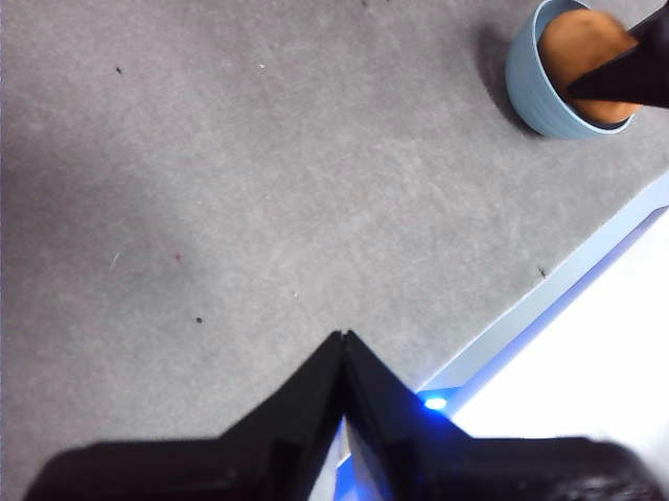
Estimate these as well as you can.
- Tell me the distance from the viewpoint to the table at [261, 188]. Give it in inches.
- Roughly 11.4 inches
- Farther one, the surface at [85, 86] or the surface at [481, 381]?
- The surface at [481, 381]
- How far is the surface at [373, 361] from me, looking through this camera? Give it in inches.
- Roughly 4.3 inches
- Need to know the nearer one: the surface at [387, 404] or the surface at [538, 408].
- The surface at [387, 404]
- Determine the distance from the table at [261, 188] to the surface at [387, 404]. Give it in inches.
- Roughly 8.6 inches
